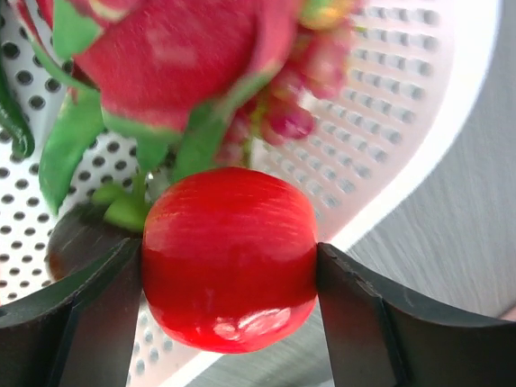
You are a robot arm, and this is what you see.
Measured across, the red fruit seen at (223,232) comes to 6.4 centimetres.
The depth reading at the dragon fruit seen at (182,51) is 10.4 centimetres.
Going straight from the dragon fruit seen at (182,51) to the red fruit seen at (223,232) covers 5.7 centimetres.
